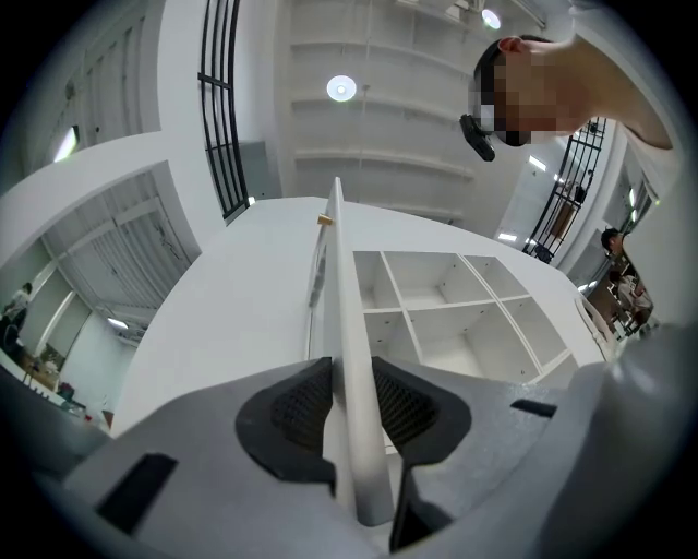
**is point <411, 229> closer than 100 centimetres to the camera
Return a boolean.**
false

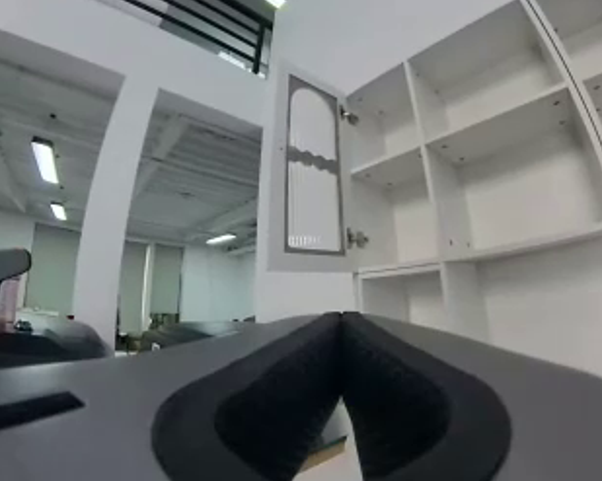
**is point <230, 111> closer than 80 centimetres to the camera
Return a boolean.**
false

